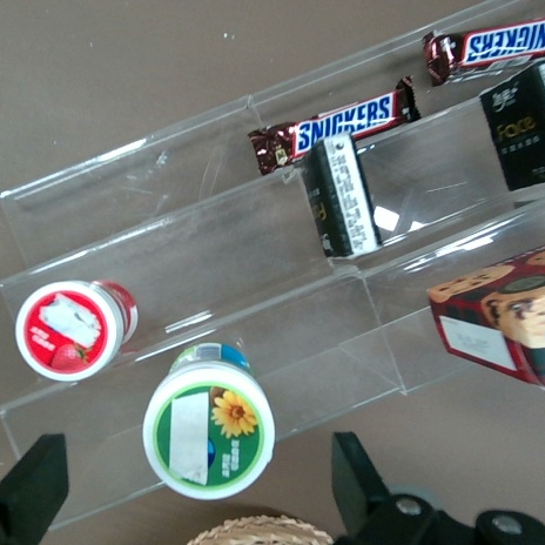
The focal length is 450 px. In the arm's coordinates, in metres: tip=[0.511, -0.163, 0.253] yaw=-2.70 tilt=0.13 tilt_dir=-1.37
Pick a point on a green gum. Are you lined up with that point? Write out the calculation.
Green gum: pixel (207, 429)
Going straight down, the gripper lands at: (204, 413)
Error right in the picture ≈ 0.001 m
Error up in the picture ≈ -0.007 m
Picture right, in the arm's axes = (cos(yaw), sin(yaw)) = (cos(-2.70), sin(-2.70)) = (-0.904, -0.427)
Picture up, in the arm's axes = (-sin(yaw), cos(yaw)) = (0.427, -0.904)
Move = error right × picture right + error up × picture up = 0.001 × (-0.904, -0.427) + (-0.007) × (0.427, -0.904) = (-0.004, 0.006) m
New position = tip + move = (0.511, -0.163) + (-0.004, 0.006) = (0.507, -0.157) m
Distance to move = √((-0.004)² + 0.006²) = 0.007 m
Lined up (within 0.02 m)? 0.007 < 0.02, so yes
